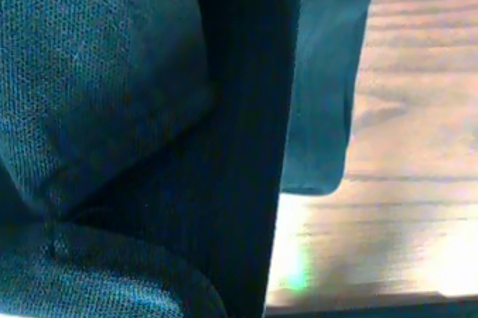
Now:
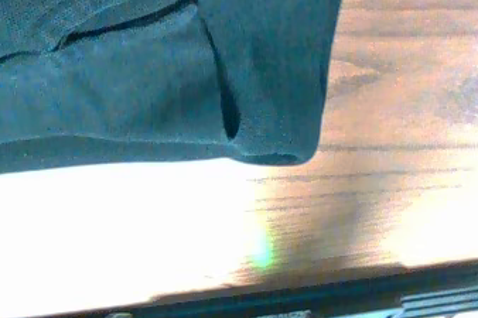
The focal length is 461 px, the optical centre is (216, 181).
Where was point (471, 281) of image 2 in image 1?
out of view
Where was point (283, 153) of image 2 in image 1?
[308, 186]
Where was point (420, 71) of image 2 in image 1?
[450, 105]
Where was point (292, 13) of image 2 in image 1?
[313, 52]
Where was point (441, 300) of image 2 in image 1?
out of view
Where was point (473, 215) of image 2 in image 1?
out of view
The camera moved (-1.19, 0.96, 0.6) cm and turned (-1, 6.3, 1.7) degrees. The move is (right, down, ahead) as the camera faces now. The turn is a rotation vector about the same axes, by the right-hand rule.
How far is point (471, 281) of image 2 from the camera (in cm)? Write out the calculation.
In image 1: out of view, so can't triangulate
Depth by eye ≈ 37.2 cm
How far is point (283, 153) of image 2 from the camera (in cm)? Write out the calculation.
In image 1: (308, 186)
Lens distortion: small
Without the rotation = (308, 186) rotated by (1, -6.3, -1.7) degrees = (256, 176)
Parallax in x = 256 - 283 = -27 px
Pixels from centre = 256 - 216 = 40 px
Depth = (focal length · move right - pixels from centre · move ahead) / parallax = (461 · (-1.19) - 40 · 0.6) / (-27) = (-548.59 - 24) / (-27) = -572.59 / (-27) = 21.2 cm
